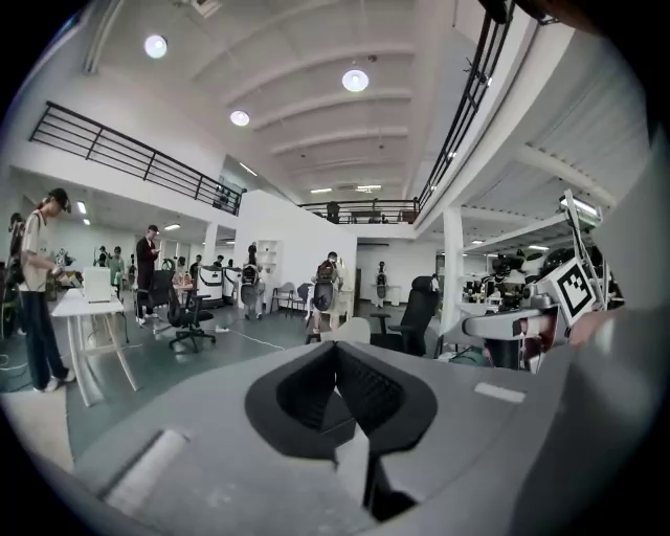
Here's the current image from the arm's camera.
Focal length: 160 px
Am I right that point (293, 239) is closer to the camera than point (210, 342), or not? Answer yes or no.
No.

What depth would a depth sensor at the camera report for point (222, 347)? Measure in m.
Around 1.74 meters.

What's the camera's distance to point (255, 211)? Measure in m.
Around 4.45 meters.

Find the depth of point (365, 193). Measure in m.
Around 8.26 meters.

dist point (365, 193) to point (293, 239)? Measure in m.
Around 6.00 meters.

Distance from camera: which is greater, point (225, 241) or point (408, 154)?
Point (225, 241).

Find the real distance, not the image one, between point (408, 154) and point (255, 211). Measure in m.
Around 5.85 meters.

How far does point (210, 342) sit from point (222, 347)? Measure in m.
Around 0.23 meters.

